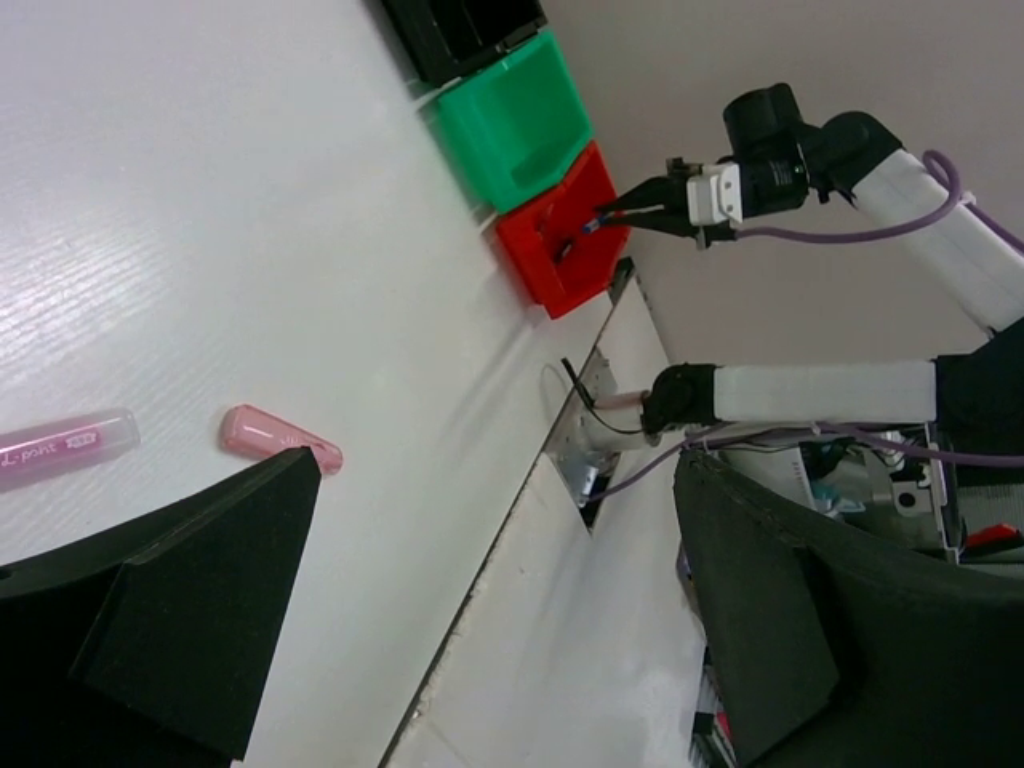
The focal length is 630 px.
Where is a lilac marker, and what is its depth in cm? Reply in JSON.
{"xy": [44, 452], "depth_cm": 28.2}
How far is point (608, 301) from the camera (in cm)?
87.2
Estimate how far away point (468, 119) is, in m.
0.574
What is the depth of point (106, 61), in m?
0.342
